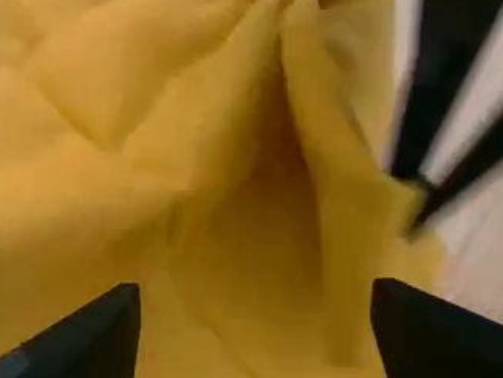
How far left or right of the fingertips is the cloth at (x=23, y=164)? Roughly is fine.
7 cm to the left

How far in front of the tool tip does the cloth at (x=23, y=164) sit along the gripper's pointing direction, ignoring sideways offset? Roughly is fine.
about 6 cm

